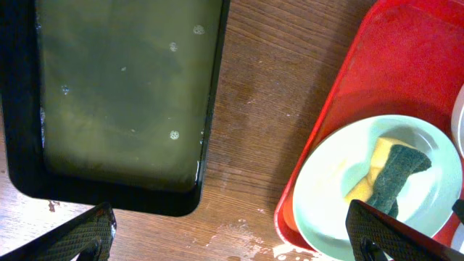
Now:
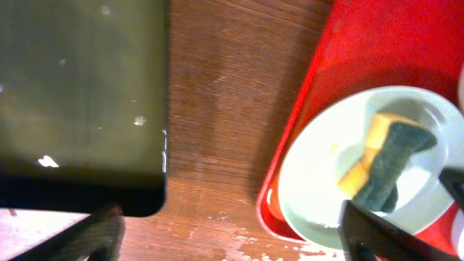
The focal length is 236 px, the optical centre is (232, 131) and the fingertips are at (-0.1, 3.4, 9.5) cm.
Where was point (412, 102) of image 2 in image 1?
[410, 130]
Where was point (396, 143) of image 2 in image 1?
[397, 163]
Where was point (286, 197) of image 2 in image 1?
[300, 208]
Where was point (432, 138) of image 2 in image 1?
[427, 161]
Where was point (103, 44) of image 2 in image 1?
[159, 68]
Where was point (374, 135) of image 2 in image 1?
[377, 155]
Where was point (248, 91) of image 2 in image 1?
[274, 113]
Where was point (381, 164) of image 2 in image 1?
[383, 181]
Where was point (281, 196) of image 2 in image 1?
[295, 207]
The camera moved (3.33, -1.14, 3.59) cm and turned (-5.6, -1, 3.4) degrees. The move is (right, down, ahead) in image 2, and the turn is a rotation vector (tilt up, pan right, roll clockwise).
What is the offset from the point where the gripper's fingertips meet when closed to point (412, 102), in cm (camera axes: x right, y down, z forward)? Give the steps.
In image 1: (410, 130)
Lens distortion: small
With the camera's turn undone = (410, 130) rotated by (5.6, 1, -3.4) degrees = (417, 96)
Disparity in y = 96 − 102 = -6 px, too small to triangulate
Depth by eye ≈ 21.3 cm
Right of the camera ≈ 16.4 cm
Down from the camera ≈ -2.6 cm
From the fingertips = (right, down, depth) − fingertips = (16.4, -2.6, 21.3) − (-0.1, 3.4, 9.5) = (16.5, -6.0, 11.8) cm
Between the fingers? no
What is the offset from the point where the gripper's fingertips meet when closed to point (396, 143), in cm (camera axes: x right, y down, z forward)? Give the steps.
In image 1: (397, 163)
Lens distortion: small
With the camera's turn undone = (397, 163) rotated by (5.6, 1, -3.4) degrees = (403, 130)
Disparity in y = 130 − 143 = -13 px
Pixels from centre = 130 − 131 = -1 px
Depth = (focal length × move down − pixels from centre × move ahead) ÷ disparity = (236 × (-1.14) − (-1) × 3.59) ÷ (-13) = (-269.04 − (-3.59)) ÷ (-13) = -265.45 ÷ (-13) = 20.4 cm
Right of the camera = (x − centre x) × depth ÷ focal length = (396 − 232) × 20.4 ÷ 236 = 14.2 cm
Down from the camera = (y − centre y) × depth ÷ focal length = (143 − 131) × 20.4 ÷ 236 = 1.0 cm
From the fingertips = (right, down, depth) − fingertips = (14.2, 1.0, 20.4) − (-0.1, 3.4, 9.5) = (14.3, -2.4, 10.9) cm
Between the fingers? no
